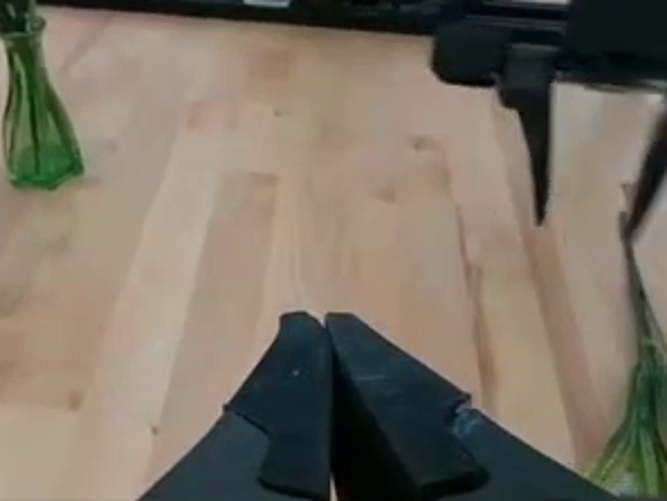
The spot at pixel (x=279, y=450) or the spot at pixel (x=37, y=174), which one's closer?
the spot at pixel (x=279, y=450)
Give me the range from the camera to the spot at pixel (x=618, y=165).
about 65.7 centimeters
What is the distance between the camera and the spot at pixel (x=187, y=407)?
about 42.0 centimeters
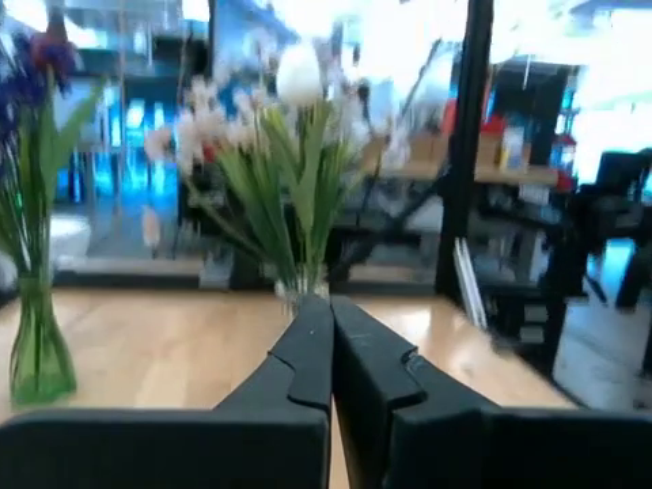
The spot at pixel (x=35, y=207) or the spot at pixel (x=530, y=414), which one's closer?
the spot at pixel (x=530, y=414)
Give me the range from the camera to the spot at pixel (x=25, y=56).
about 35.3 centimeters
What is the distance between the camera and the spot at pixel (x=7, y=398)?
about 40.7 centimeters
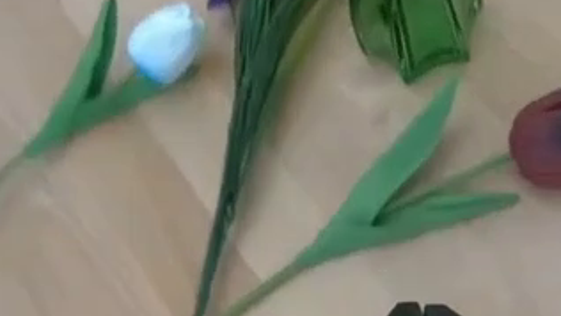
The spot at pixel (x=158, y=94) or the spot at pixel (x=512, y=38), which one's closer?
the spot at pixel (x=512, y=38)
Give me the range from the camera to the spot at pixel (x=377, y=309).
about 25.7 centimeters
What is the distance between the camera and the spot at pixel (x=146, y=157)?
about 34.0 centimeters
